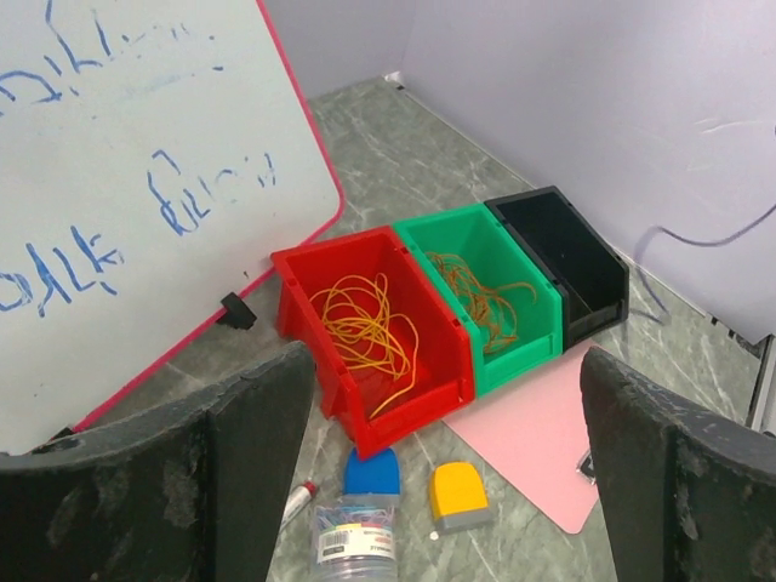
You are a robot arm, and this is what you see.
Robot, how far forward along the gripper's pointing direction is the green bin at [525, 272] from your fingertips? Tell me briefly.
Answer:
Approximately 28.2 centimetres.
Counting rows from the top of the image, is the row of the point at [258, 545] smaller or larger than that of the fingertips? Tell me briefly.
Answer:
The row number is larger for the point at [258, 545].
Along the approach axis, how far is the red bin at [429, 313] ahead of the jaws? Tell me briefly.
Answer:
The red bin at [429, 313]: 20.8 centimetres.
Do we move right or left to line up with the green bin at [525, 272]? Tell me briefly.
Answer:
Looks like right.
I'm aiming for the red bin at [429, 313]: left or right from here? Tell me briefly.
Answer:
Left, that's it.
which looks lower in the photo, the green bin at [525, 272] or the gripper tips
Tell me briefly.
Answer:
The gripper tips are lower in the photo.
